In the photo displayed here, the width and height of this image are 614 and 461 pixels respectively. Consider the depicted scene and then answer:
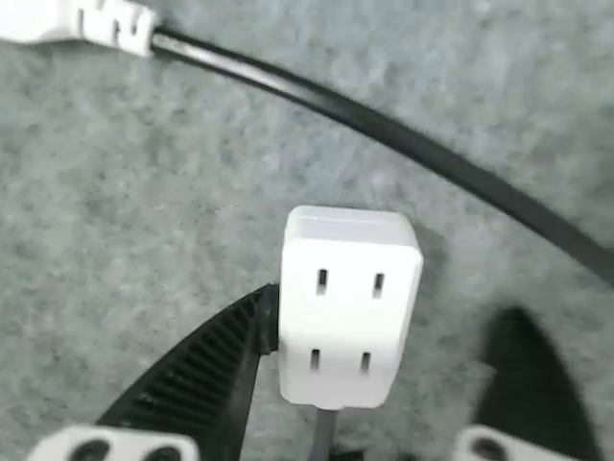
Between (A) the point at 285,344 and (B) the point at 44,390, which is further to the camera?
(B) the point at 44,390

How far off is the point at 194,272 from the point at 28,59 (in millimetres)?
65

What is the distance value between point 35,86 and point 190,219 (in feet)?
0.158

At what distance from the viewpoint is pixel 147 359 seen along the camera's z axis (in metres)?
0.140

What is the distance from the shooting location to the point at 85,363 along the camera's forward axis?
0.145m

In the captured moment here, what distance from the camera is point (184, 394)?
0.293ft

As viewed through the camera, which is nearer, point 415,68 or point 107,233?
point 415,68

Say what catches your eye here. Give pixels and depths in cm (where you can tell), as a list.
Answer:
- single white socket (350, 307): 10.5 cm
- black cord (403, 144)

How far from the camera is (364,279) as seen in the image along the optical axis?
4.01 inches

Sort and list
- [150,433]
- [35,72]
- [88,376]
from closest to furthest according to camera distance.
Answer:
[150,433], [35,72], [88,376]

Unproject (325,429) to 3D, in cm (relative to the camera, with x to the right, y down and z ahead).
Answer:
(0.3, 6.3, 13.8)

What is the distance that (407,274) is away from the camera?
3.93 inches

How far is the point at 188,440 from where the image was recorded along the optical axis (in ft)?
0.250

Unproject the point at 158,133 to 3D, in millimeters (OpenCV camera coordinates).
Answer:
(-38, -24, 106)

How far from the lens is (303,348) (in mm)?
109

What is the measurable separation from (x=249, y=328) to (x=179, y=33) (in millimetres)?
70

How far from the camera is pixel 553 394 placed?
8.6cm

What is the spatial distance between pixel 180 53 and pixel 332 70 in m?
0.033
